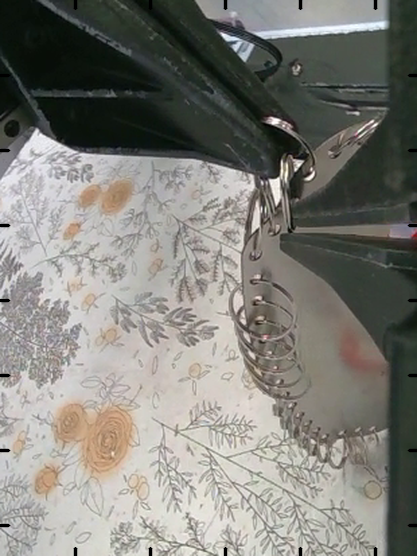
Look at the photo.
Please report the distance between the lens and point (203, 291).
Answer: 371mm
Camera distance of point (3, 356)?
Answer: 467mm
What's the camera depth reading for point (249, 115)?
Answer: 135mm
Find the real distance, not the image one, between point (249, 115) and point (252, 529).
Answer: 226mm
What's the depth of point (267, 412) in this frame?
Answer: 305mm
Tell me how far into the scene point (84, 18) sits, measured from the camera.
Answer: 122mm
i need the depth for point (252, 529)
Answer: 282mm
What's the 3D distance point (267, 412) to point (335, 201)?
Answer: 225mm
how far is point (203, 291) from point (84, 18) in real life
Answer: 261mm
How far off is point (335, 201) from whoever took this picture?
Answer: 99mm
